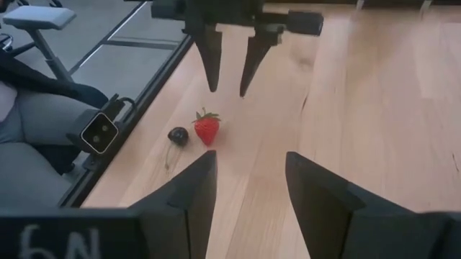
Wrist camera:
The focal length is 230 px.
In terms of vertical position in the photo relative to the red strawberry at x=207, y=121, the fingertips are further down.
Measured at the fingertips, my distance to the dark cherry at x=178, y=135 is 20.9 cm.
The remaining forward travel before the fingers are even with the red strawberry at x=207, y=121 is 18.4 cm.
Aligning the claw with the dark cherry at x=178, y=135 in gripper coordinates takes 7.7 cm to the left and 5.9 cm down.
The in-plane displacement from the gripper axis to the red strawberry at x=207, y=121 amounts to 3.9 cm to the left and 4.0 cm down.
